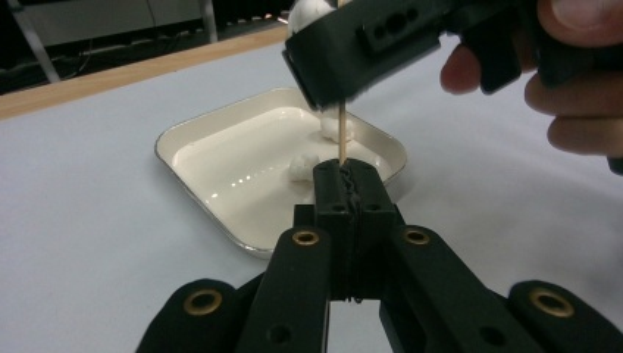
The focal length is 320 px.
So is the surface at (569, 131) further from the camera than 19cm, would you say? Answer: nope
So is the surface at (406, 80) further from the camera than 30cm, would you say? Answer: yep
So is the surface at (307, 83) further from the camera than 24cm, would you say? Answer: nope
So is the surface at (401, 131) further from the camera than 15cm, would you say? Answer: yep
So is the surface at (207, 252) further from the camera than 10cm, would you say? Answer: yep
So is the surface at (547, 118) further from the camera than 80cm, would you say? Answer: nope
